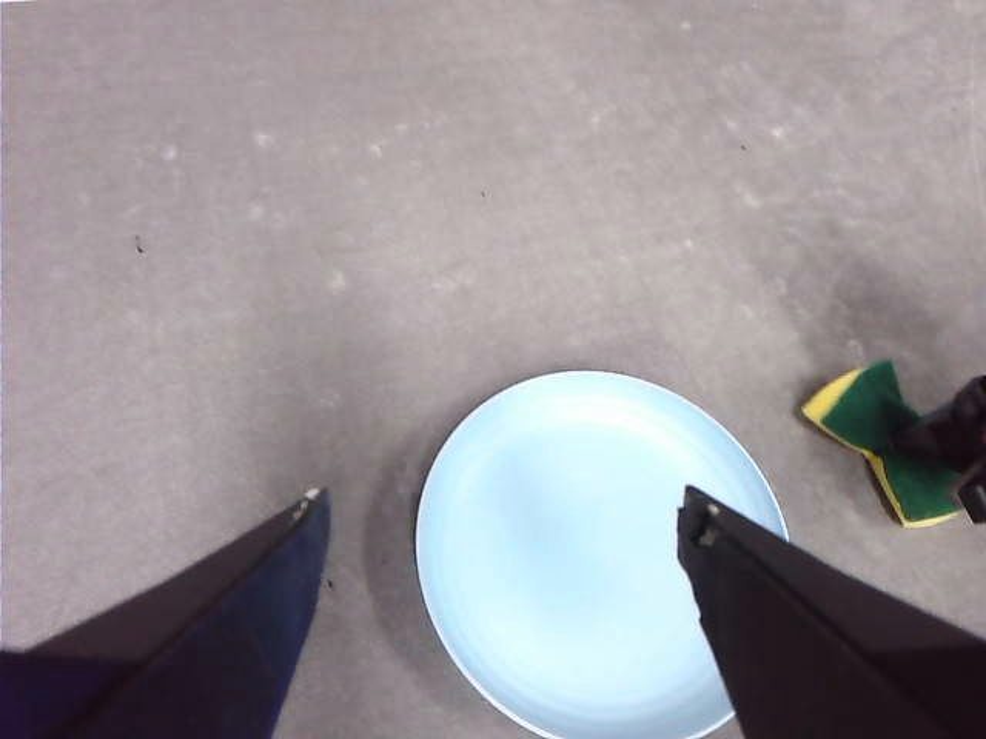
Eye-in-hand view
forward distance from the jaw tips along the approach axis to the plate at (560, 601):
7.5 inches
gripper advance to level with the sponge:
11.3 inches
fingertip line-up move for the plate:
right: 1.2 inches, down: 6.8 inches
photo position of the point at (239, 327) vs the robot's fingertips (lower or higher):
higher
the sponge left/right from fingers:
right: 8.7 inches
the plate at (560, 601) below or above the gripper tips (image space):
below
